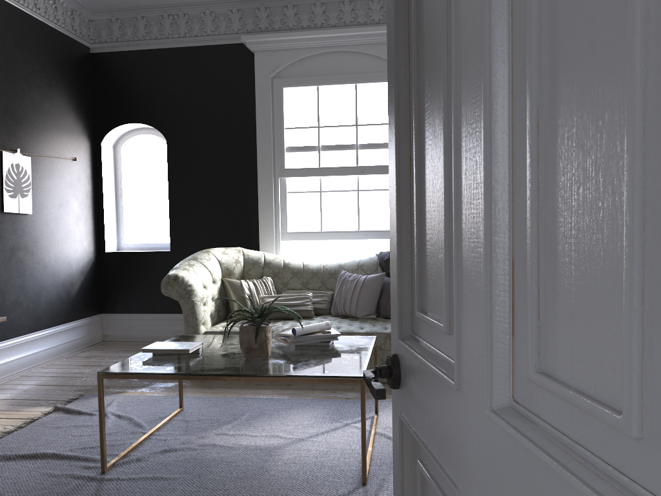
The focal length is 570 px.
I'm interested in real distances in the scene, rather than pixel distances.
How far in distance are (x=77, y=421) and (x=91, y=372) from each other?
58.3 inches

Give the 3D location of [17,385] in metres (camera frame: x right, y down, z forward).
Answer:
(-2.74, 1.10, 5.01)

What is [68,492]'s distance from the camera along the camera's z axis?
2.90 metres

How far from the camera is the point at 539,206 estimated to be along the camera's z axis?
0.65 meters

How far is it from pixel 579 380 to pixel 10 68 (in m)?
6.22

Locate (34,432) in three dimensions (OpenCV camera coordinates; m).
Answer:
(-1.96, 1.14, 3.79)

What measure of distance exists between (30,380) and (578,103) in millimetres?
5610

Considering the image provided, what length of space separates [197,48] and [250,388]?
410 cm

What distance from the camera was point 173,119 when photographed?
6.75 m

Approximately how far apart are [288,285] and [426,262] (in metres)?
4.85

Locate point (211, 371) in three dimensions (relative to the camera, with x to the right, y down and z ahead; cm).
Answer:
(-63, 60, 305)

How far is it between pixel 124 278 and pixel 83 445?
3673mm

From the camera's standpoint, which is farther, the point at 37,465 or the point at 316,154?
the point at 316,154

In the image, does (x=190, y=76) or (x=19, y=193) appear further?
(x=190, y=76)

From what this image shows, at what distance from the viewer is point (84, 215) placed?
668 centimetres

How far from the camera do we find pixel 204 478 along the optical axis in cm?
303

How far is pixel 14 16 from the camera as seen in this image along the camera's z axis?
553 centimetres

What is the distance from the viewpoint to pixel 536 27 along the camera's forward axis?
2.11 feet

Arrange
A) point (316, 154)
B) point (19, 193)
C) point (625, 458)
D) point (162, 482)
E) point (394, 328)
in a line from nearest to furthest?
point (625, 458)
point (394, 328)
point (162, 482)
point (19, 193)
point (316, 154)

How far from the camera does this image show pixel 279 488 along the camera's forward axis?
114 inches

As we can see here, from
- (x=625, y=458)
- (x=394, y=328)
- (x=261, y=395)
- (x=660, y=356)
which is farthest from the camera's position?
(x=261, y=395)

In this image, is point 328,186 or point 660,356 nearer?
point 660,356

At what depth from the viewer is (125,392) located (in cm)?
469
